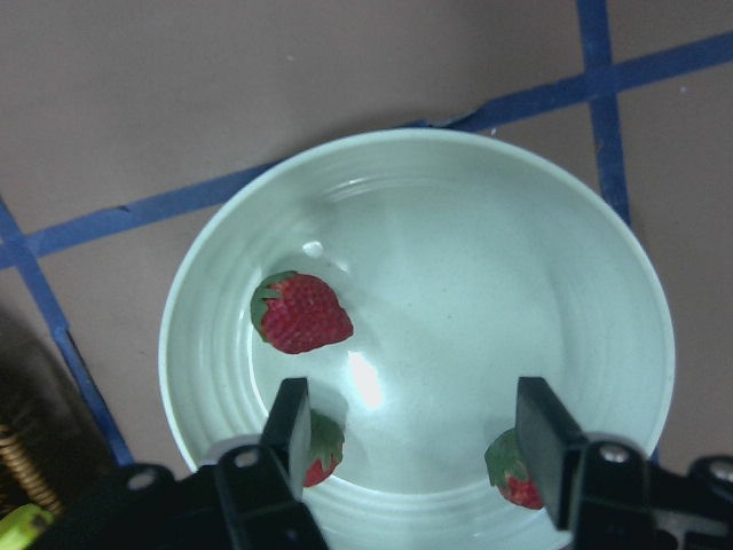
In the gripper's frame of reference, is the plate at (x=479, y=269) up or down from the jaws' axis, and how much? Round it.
3 cm up
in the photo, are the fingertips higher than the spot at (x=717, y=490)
yep
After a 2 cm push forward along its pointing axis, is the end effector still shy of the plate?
yep
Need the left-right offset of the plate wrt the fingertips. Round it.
3 cm right
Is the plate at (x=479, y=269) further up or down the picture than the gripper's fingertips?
up
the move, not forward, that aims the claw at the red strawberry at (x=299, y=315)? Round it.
4 cm left / 2 cm up
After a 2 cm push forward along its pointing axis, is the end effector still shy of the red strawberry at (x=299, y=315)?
yep
